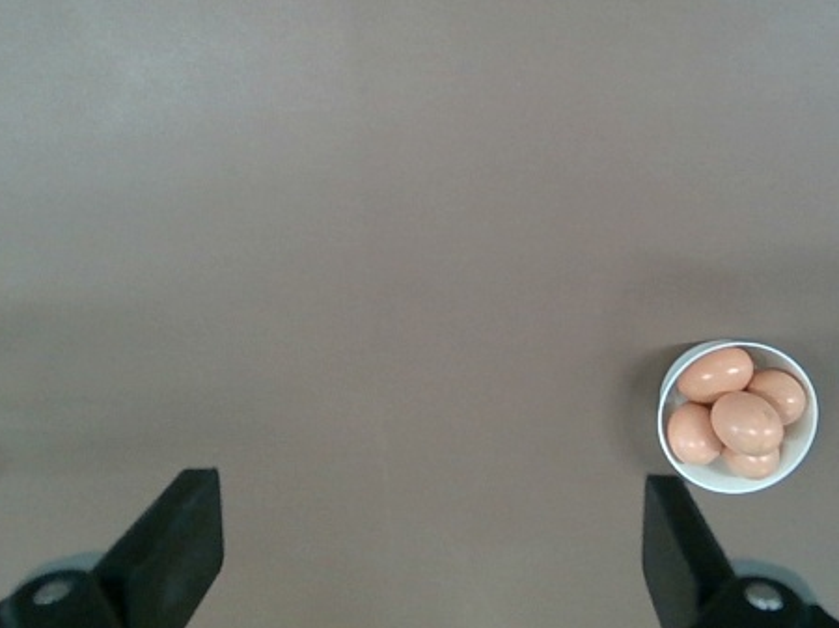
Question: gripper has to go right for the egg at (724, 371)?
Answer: Yep.

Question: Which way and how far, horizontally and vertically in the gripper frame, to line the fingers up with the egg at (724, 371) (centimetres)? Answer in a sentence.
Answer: To line the gripper up with the egg at (724, 371) in its own frame, it should move 19.2 cm right and 9.1 cm down.

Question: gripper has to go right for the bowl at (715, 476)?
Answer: Yep.

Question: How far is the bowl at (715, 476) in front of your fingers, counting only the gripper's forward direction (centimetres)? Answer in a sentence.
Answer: Moving straight along its axis, the tool tip reaches the level of the bowl at (715, 476) after 35.8 cm.

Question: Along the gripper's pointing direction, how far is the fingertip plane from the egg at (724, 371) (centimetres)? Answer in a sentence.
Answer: For the fingertips to be even with the egg at (724, 371), the arm must advance 36.2 cm.

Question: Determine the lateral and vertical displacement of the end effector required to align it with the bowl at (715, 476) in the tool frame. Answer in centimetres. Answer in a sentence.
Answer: In the gripper's frame, pointing the fingers straight at the bowl at (715, 476) calls for a shift of 18.7 cm right and 17.1 cm down.

